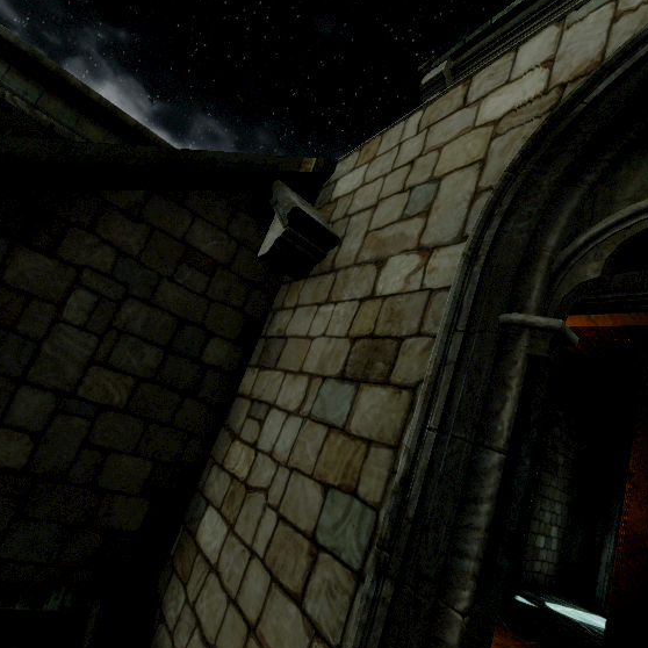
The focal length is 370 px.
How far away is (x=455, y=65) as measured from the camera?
26.3 ft

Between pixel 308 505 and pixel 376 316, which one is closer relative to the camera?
pixel 308 505

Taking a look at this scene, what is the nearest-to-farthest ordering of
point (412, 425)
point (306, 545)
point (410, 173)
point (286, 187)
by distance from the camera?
point (412, 425) → point (306, 545) → point (410, 173) → point (286, 187)

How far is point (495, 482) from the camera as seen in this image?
1.85 metres

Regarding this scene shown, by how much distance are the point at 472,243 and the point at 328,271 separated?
5.60ft

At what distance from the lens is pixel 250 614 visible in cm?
246

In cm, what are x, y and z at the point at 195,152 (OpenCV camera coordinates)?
(-130, -174, 383)

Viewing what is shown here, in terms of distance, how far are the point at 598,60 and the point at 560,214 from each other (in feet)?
3.20

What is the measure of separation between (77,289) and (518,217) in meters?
3.59

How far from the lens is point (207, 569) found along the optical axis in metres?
3.10

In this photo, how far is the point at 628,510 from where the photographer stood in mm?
6256

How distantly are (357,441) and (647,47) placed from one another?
275 centimetres

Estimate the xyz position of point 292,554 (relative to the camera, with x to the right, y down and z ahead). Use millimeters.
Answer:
(-211, 1534, 2408)

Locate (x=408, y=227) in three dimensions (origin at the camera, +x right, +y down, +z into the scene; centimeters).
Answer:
(68, -78, 306)

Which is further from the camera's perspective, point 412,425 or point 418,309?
point 418,309

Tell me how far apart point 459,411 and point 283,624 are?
1698 millimetres

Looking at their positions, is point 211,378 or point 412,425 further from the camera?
point 211,378

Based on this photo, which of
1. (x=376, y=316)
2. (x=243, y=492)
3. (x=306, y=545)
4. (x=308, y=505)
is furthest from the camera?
(x=243, y=492)

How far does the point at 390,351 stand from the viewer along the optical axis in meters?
2.58

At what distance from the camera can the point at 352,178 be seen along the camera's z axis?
433cm

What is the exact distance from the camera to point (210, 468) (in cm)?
385

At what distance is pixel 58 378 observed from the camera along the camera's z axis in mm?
3250

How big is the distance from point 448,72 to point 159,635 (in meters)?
10.3
